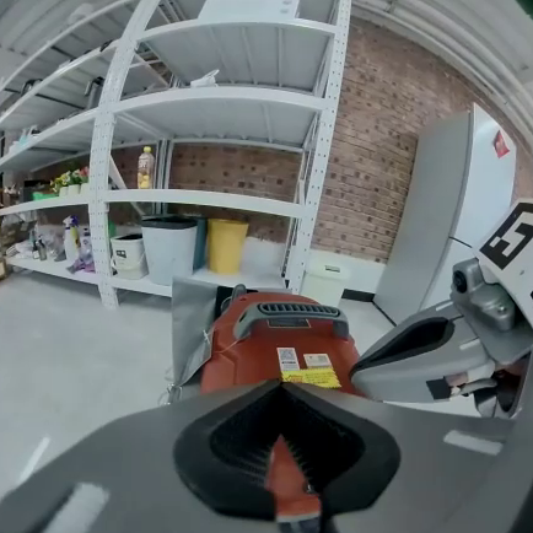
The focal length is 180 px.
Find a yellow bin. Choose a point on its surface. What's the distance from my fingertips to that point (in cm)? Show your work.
Where the fingertips would meet: at (289, 377), depth ≈ 11.0 cm
Yellow bin: at (225, 235), depth ≈ 91.3 cm
Ahead = object depth − fingertip depth = 91.3 − 11.0 = 80.3 cm
Right of the fingertips ≈ -27.4 cm
Down from the fingertips ≈ -35.1 cm
Straight-line distance = √(ahead² + right² + down²) = √(80.3² + (-27.4)² + (-35.1)²) = 91.8 cm
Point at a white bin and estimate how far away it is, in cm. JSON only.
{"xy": [326, 280], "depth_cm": 74.7}
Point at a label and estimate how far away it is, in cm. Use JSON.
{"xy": [316, 361], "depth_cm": 19.6}
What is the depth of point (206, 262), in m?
1.141
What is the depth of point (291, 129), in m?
0.756
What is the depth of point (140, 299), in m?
0.984
